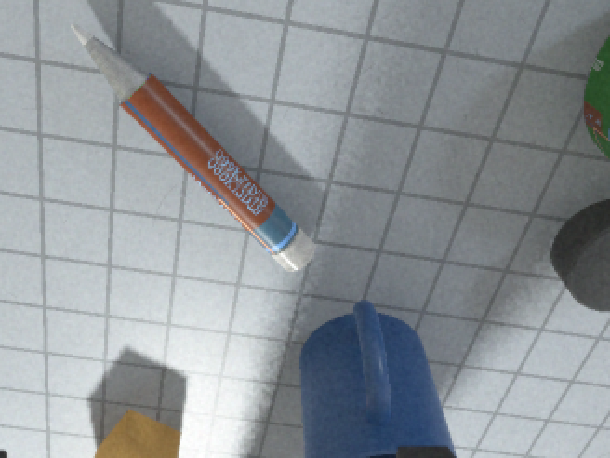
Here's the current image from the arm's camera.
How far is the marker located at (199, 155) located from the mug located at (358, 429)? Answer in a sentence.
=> The distance of the marker located at (199, 155) from the mug located at (358, 429) is about 136 millimetres.
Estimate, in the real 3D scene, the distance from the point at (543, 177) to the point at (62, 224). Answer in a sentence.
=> In the real scene, the point at (543, 177) and the point at (62, 224) are separated by 230 millimetres, point to point.
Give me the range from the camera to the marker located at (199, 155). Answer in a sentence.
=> The marker located at (199, 155) has a depth from the camera of 257 millimetres.
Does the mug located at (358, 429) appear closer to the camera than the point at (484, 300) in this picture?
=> Yes
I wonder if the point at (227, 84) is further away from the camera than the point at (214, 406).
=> No
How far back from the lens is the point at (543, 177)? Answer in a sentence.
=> Along the camera's viewing axis, the point at (543, 177) is 291 millimetres out.
